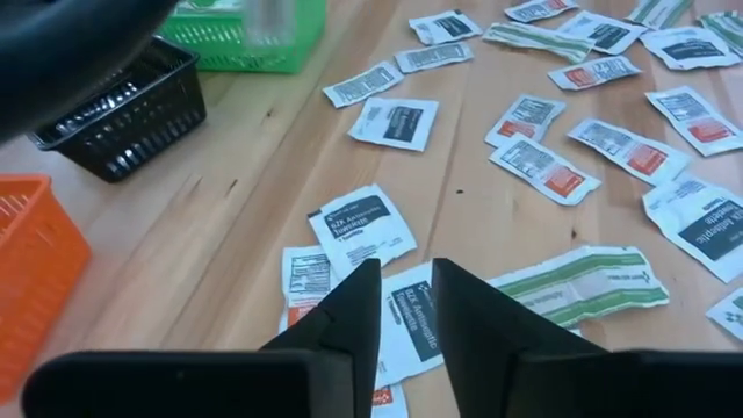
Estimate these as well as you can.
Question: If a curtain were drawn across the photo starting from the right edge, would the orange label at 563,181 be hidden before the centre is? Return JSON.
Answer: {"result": "yes"}

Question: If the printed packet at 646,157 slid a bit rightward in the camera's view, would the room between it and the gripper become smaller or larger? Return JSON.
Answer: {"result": "larger"}

